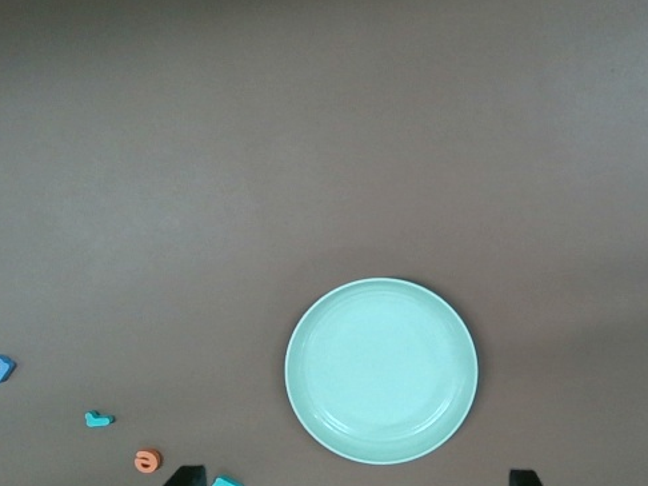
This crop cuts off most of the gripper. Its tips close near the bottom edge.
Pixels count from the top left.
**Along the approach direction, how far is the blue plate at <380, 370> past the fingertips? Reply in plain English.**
Projected onto the approach axis, the distance from the fingertips to the blue plate at <380, 370> comes to 0.382m.

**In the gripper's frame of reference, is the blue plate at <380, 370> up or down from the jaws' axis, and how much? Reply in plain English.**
For the arm to point straight at the blue plate at <380, 370>, its up/down shift in the tool frame is 0.067m down.

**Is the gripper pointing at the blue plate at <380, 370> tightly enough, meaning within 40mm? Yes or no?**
no

